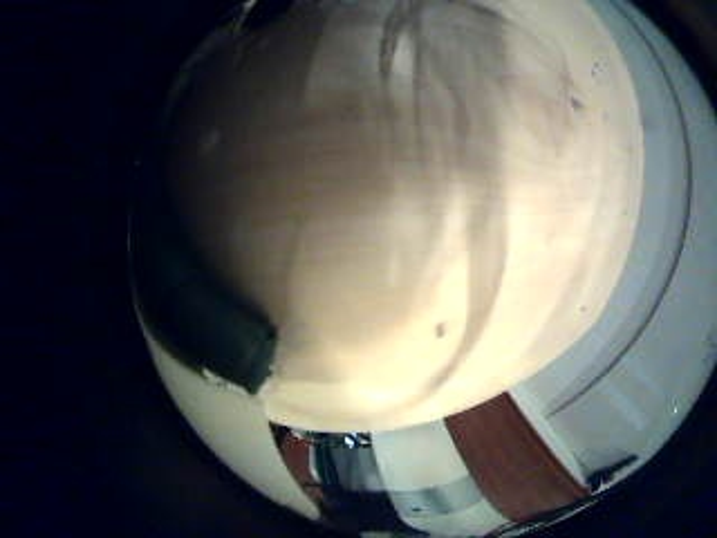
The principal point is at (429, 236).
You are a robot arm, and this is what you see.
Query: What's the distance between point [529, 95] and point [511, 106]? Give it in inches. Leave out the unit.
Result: 0.4
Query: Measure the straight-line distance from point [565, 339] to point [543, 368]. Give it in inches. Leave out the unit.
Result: 2.0
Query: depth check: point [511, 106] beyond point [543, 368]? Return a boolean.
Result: false
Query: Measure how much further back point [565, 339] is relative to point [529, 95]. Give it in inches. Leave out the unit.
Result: 3.3
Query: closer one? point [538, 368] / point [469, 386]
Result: point [469, 386]
